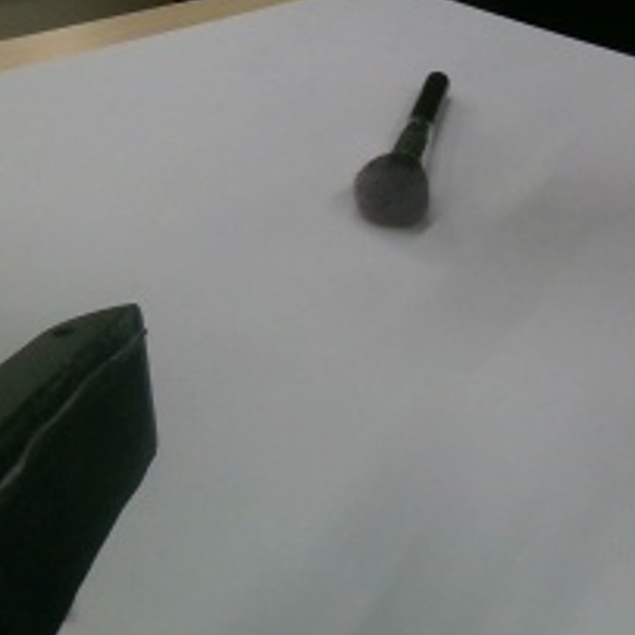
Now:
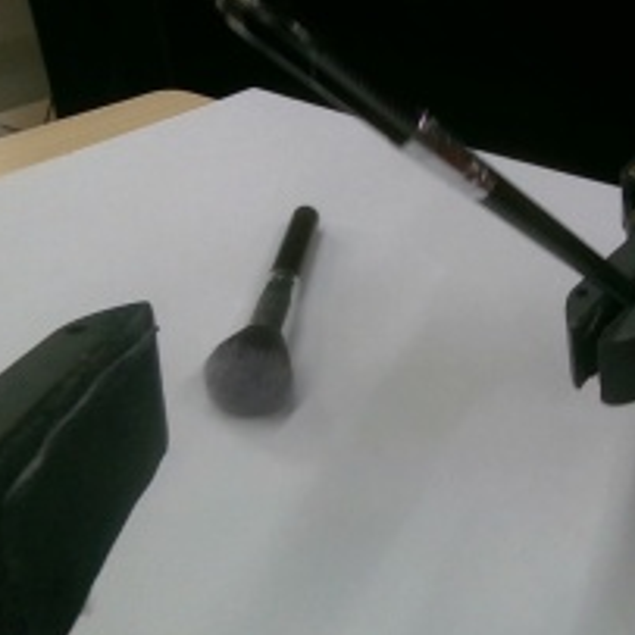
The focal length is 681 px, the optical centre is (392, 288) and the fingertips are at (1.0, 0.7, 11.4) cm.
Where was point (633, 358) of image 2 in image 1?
out of view
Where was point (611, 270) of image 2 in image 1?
out of view
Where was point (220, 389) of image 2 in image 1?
[368, 196]
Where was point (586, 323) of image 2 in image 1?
out of view
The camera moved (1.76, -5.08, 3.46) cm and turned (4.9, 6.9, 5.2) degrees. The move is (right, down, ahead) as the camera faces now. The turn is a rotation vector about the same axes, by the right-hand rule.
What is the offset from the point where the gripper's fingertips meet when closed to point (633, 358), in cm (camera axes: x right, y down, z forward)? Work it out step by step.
Same point in image 1: out of view, so can't triangulate
Depth ≈ 15.4 cm
Right of the camera = (x − centre x) × depth ÷ focal length = (633 − 392) × 15.4 ÷ 681 = 5.4 cm
Down from the camera = (y − centre y) × depth ÷ focal length = (358 − 288) × 15.4 ÷ 681 = 1.6 cm
Offset = (right, down, depth) − fingertips = (5.4, 1.6, 15.4) − (1.0, 0.7, 11.4) = (4.4, 0.9, 4.0) cm
Between the fingers? no
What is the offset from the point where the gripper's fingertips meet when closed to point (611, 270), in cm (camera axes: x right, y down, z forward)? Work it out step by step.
Same point in image 1: out of view, so can't triangulate
Depth ≈ 15.1 cm
Right of the camera = (x − centre x) × depth ÷ focal length = (611 − 392) × 15.1 ÷ 681 = 4.9 cm
Down from the camera = (y − centre y) × depth ÷ focal length = (270 − 288) × 15.1 ÷ 681 = -0.4 cm
Offset = (right, down, depth) − fingertips = (4.9, -0.4, 15.1) − (1.0, 0.7, 11.4) = (3.9, -1.1, 3.7) cm
Between the fingers? no
